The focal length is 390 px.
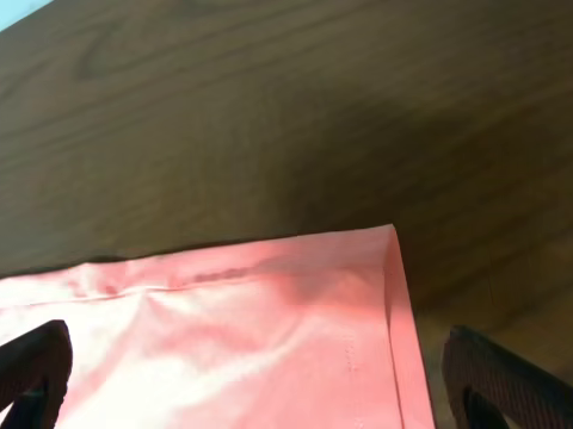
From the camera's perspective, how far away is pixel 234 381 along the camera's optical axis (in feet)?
0.601

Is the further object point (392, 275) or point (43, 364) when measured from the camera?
point (392, 275)

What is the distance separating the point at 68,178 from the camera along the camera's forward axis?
10.10 inches

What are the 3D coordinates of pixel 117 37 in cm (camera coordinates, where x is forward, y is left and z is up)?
(27.8, 12.6, 13.3)

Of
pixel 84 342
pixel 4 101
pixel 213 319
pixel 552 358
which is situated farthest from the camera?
pixel 4 101

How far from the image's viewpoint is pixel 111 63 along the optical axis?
0.894 ft

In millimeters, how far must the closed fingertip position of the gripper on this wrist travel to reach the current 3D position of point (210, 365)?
107

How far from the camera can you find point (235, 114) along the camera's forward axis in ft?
0.735

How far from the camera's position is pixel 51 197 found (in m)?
0.257

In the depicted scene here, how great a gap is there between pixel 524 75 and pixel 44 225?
28.9 centimetres

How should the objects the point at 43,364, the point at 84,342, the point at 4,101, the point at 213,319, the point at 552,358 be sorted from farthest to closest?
1. the point at 4,101
2. the point at 84,342
3. the point at 213,319
4. the point at 552,358
5. the point at 43,364

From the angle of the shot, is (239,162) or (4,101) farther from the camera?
(4,101)

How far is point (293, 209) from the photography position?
0.647 ft

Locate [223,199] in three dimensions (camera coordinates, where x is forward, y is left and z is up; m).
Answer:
(0.212, 0.035, 0.008)

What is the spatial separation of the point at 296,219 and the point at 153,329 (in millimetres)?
98

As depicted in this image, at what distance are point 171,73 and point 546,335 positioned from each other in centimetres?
24.2

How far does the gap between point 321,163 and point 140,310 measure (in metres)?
0.127

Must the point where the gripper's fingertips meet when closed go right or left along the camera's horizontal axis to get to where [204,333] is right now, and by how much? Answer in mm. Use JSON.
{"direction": "left", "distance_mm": 34}

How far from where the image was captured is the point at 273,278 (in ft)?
0.623

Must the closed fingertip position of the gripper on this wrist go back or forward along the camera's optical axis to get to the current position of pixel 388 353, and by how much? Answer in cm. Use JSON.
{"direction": "forward", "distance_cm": 7.1}

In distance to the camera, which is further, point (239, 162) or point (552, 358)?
point (239, 162)

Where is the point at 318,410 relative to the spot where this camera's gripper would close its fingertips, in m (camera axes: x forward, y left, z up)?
(0.074, -0.021, -0.050)

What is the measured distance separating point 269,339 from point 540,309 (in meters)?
0.111

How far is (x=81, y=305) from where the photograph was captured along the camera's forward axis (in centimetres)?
22.4

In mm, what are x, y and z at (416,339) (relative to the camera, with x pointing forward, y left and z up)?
(164, -53, -51)

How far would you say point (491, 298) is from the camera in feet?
0.524

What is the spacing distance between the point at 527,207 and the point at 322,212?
84 millimetres
